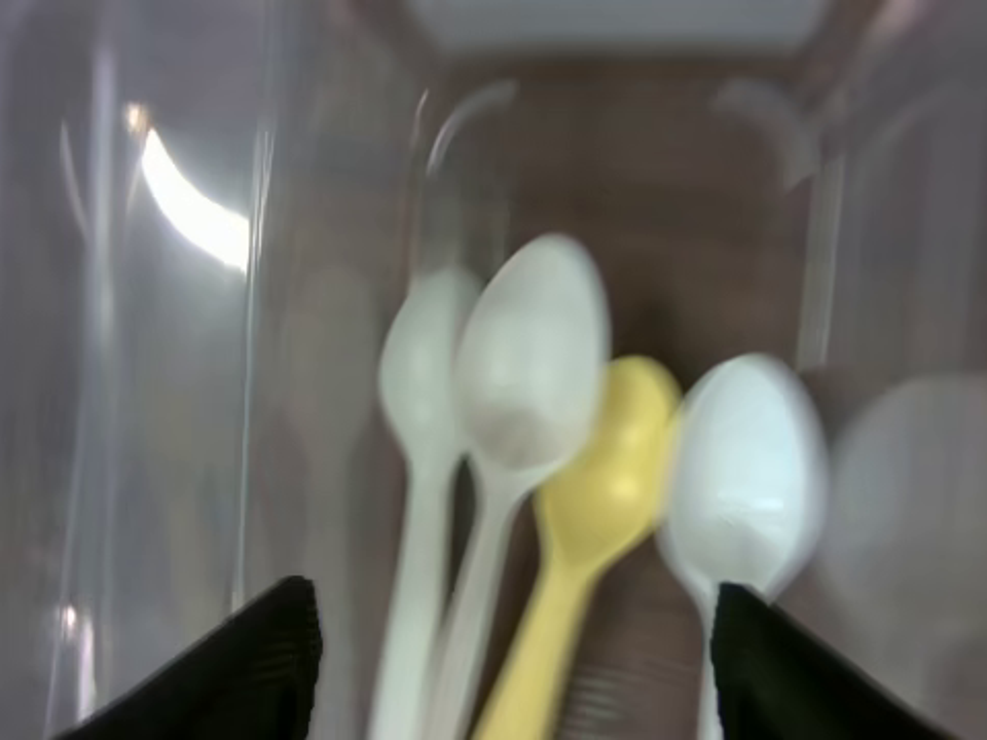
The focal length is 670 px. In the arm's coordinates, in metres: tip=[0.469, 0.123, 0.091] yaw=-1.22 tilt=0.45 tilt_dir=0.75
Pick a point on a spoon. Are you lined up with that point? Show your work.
Spoon: pixel (599, 502)
Going straight down, the gripper lands at: (566, 505)
Gap right in the image ≈ 0.008 m
Gap up in the image ≈ 0.000 m
Image right, in the arm's axes = (cos(yaw), sin(yaw)) = (cos(-1.22), sin(-1.22)) = (0.344, -0.939)
Image up, in the arm's axes = (-sin(yaw), cos(yaw)) = (0.939, 0.344)
Move = gap right · image right + gap up · image up = 0.008 · (0.344, -0.939) + 0.000 · (0.939, 0.344) = (0.003, -0.008) m
Target = tip + move = (0.469, 0.123) + (0.003, -0.008) = (0.472, 0.115) m
Length of the move = √(0.003² + (-0.008)²) = 0.009 m
Lined up (within 0.02 m)? 0.009 < 0.02, so yes
